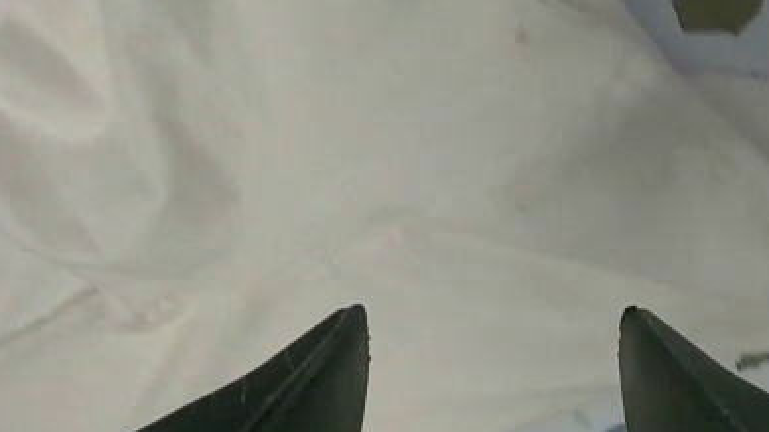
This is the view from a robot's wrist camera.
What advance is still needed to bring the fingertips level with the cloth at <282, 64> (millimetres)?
About 98 millimetres along the axis.

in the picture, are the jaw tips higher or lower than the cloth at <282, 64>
The jaw tips are lower in the picture.

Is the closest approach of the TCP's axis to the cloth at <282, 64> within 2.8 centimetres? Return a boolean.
False

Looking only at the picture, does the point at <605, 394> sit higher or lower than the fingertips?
In the picture, the point at <605, 394> appears lower than the fingertips.

